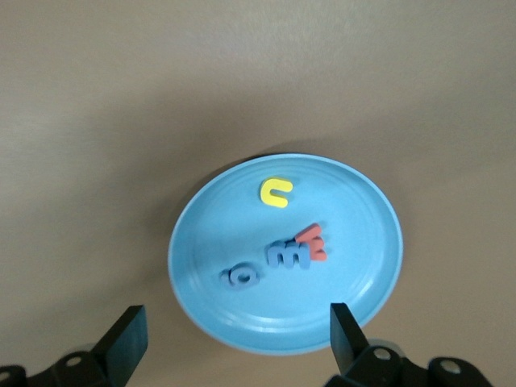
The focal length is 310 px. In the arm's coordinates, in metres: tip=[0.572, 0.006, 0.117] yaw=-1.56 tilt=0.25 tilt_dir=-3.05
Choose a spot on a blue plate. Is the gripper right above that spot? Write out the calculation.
Blue plate: at (226, 229)
Going straight down, the gripper lands at: (242, 217)
Gap right in the image ≈ -0.014 m
Gap up in the image ≈ -0.010 m
Image right, in the arm's axes = (cos(yaw), sin(yaw)) = (cos(-1.56), sin(-1.56)) = (0.011, -1.000)
Image up, in the arm's axes = (-sin(yaw), cos(yaw)) = (1.000, 0.011)
Move = gap right × image right + gap up × image up = -0.014 × (0.011, -1.000) + (-0.010) × (1.000, 0.011) = (-0.010, 0.014) m
Target = tip + move = (0.572, 0.006) + (-0.010, 0.014) = (0.562, 0.020) m
Distance to move = √((-0.010)² + 0.014²) = 0.017 m
Lined up (within 0.02 m)? 0.017 < 0.02, so yes
